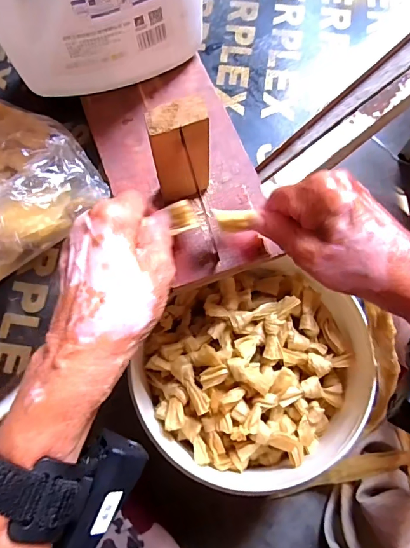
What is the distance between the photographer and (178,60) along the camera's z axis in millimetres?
369

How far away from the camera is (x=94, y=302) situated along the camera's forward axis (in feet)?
0.720

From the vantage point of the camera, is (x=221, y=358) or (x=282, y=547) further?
(x=282, y=547)

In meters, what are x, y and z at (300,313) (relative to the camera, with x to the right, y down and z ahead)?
(0.118, 0.049, 0.518)

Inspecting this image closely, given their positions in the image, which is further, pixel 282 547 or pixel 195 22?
pixel 282 547

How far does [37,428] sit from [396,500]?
49.7 centimetres

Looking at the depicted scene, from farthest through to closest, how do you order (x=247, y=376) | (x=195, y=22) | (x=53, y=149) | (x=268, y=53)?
(x=247, y=376) > (x=268, y=53) > (x=195, y=22) > (x=53, y=149)

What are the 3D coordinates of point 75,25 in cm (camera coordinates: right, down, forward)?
(-9.5, -18.2, 30.8)

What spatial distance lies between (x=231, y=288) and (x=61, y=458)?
336 millimetres

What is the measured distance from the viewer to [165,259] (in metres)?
0.250

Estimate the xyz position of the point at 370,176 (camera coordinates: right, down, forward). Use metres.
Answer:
(0.331, -0.194, 0.837)

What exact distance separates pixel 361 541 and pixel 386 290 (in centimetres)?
50.5

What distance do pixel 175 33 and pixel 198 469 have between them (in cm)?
41.6

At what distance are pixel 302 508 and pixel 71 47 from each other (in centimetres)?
66.1

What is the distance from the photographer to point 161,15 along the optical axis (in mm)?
325

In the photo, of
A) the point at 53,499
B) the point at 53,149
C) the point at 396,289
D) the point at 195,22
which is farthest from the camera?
the point at 195,22

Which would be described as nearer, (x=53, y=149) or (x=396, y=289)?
(x=396, y=289)

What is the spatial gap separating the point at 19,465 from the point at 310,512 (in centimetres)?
57.3

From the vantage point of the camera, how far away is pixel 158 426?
1.497 feet

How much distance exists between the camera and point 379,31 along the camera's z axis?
41.2 cm

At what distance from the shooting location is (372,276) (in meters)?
0.234

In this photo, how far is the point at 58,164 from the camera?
31.7cm

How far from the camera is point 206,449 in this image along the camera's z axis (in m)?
0.460
